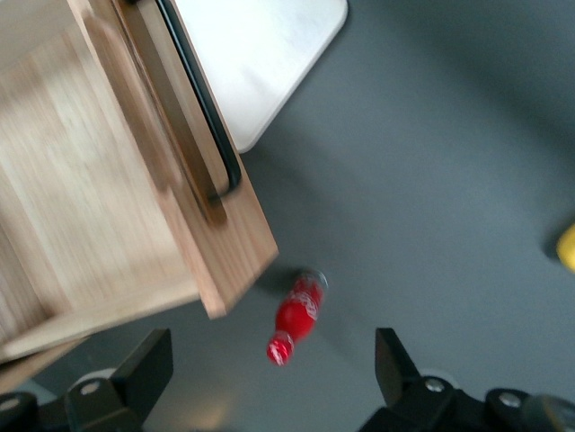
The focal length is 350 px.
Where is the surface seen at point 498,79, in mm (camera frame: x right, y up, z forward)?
(262, 173, 435)

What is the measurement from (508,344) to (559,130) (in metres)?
0.31

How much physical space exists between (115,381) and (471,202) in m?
0.48

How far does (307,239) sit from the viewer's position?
550 mm

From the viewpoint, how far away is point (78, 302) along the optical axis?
1.300ft

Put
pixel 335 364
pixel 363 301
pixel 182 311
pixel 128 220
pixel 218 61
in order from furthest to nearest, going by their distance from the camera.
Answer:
1. pixel 182 311
2. pixel 335 364
3. pixel 363 301
4. pixel 218 61
5. pixel 128 220

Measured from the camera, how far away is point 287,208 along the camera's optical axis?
0.55 metres

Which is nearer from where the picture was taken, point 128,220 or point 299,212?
point 128,220

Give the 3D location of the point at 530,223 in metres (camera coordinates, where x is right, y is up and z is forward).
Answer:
(0.325, -0.010, 0.466)

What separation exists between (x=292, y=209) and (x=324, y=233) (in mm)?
63

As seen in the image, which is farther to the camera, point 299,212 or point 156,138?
point 299,212

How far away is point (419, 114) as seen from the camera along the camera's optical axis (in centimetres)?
46.7

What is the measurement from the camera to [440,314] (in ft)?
1.73

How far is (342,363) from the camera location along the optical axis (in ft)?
1.93

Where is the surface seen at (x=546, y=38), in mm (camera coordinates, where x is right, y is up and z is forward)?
(306, 214, 412)

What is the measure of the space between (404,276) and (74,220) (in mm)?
444

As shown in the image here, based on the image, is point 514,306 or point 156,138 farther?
point 514,306

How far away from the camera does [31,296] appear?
40.7 centimetres

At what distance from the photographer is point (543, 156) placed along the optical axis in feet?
1.46

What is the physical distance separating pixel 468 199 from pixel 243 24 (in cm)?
40.3

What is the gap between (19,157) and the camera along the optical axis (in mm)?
372

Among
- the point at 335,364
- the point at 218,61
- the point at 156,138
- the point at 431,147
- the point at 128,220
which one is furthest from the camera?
the point at 335,364

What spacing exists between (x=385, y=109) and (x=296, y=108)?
0.13 metres
